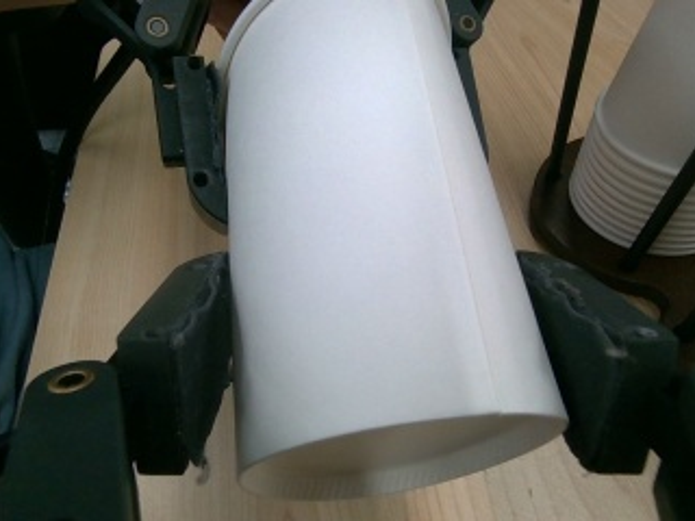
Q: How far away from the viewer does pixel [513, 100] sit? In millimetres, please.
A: 321 millimetres.
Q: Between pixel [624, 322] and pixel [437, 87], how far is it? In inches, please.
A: 1.9 inches.
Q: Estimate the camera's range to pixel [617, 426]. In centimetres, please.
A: 6.6 centimetres.
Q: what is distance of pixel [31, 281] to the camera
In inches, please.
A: 12.2 inches.
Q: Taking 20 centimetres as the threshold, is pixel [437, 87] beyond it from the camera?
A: No.
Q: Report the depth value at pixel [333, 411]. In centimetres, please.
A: 6.0 centimetres.
